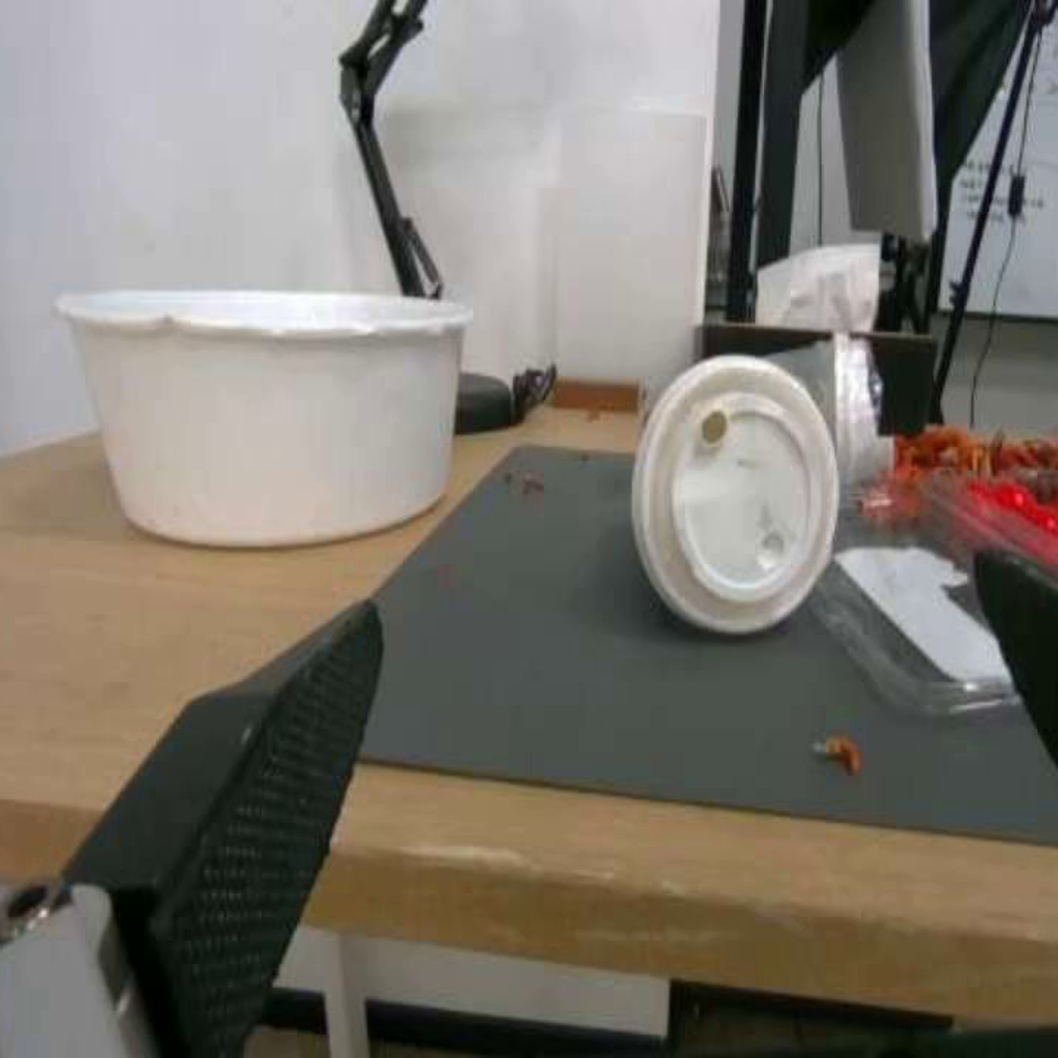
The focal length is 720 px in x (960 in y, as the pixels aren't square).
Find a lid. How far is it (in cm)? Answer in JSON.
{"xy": [733, 468], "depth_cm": 29.6}
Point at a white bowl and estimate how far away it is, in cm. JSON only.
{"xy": [268, 420], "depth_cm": 35.6}
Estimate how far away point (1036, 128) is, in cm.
222.9
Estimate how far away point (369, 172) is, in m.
0.711
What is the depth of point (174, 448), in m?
0.359
